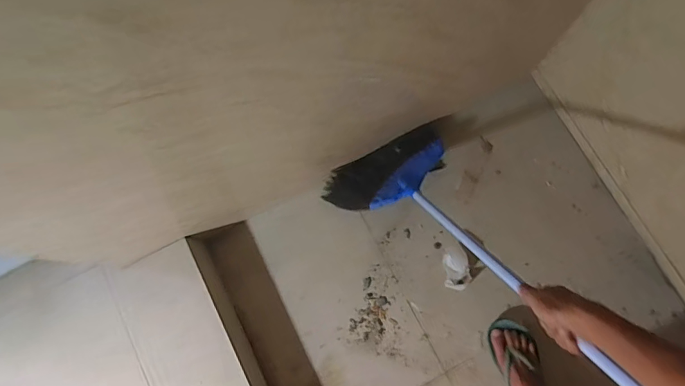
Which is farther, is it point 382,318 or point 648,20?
point 382,318

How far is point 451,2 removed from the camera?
0.601 m

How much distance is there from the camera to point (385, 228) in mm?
1088

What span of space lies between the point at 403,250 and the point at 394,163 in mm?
224

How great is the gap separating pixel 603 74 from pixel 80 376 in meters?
1.321

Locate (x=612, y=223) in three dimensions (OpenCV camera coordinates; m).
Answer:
(0.667, 0.075, 1.048)

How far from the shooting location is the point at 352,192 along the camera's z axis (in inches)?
43.07

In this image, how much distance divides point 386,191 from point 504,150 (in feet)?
1.156

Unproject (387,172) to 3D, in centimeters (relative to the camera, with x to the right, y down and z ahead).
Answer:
(11.5, -5.2, 109.4)

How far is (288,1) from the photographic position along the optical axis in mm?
447

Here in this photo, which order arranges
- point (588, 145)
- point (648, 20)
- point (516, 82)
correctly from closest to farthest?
point (648, 20), point (588, 145), point (516, 82)

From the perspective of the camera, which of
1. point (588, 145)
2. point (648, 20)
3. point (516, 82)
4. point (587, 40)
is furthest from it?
point (516, 82)

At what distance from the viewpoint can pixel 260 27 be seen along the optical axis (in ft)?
1.533

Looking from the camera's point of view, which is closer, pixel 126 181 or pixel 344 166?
pixel 126 181

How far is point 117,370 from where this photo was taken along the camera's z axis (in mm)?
923

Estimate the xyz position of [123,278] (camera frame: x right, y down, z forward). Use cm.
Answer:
(-49.1, 19.1, 95.1)

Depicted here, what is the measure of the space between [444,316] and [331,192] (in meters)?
0.412

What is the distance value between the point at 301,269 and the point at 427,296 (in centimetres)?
32.0

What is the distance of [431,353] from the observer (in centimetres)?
102.0

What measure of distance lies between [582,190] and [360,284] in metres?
0.606

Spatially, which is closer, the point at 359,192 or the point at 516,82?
the point at 359,192

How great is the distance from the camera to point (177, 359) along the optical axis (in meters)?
0.940

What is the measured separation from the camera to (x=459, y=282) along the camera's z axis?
1.031 m
